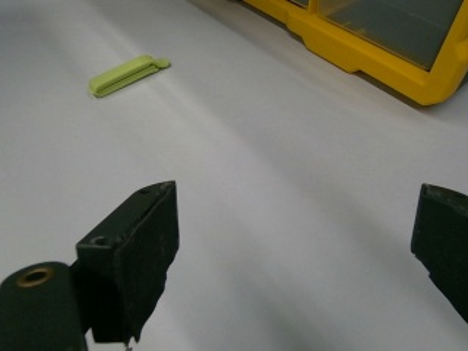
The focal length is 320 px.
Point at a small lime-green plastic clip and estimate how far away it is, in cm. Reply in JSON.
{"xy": [142, 66], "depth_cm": 25.5}
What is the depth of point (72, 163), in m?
0.208
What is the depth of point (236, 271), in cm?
16.3
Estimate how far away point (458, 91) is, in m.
0.251
